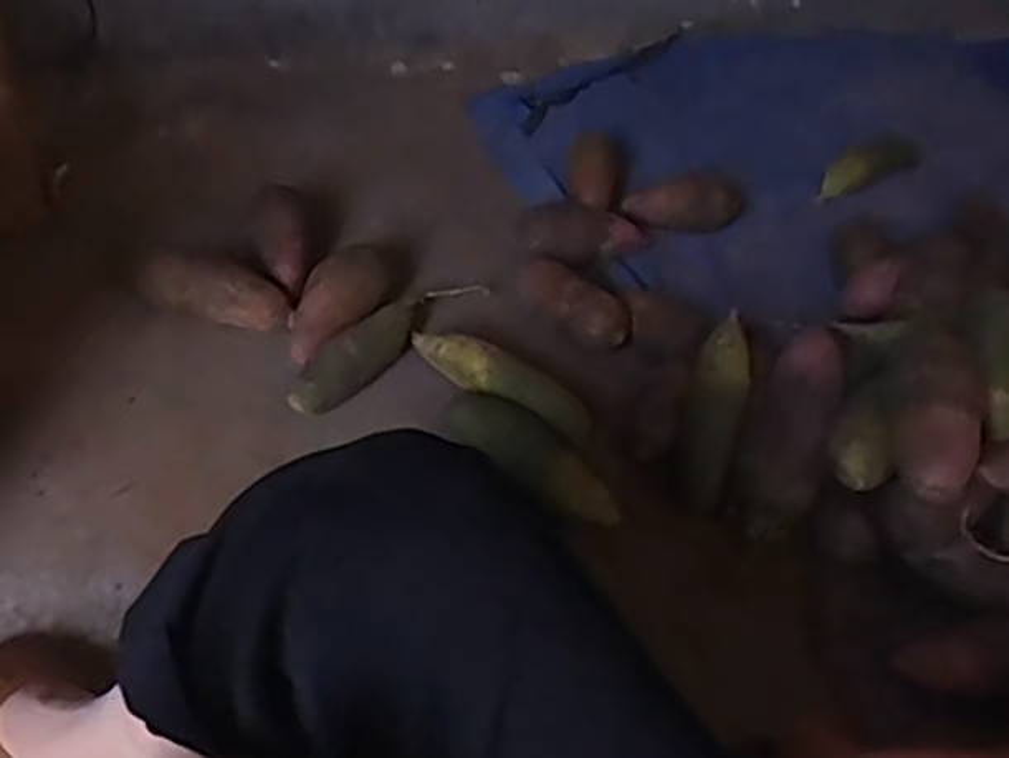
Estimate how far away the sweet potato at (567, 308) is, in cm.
107.0
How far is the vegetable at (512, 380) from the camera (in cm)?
98.8
